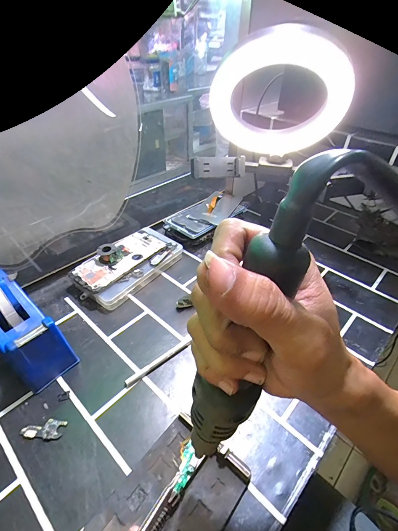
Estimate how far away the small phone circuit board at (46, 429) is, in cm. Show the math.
Opposite edges: (20, 430), (62, 434)
Actual size ≈ 4.4 cm
Size in the image = √((62 - 20)² + (434 - 430)²) = 42 px
Focal length ≈ 290 px
Distance from the camera = focal length × actual size / size in the image = 290 × 4.4 / 42 = 30.4 cm
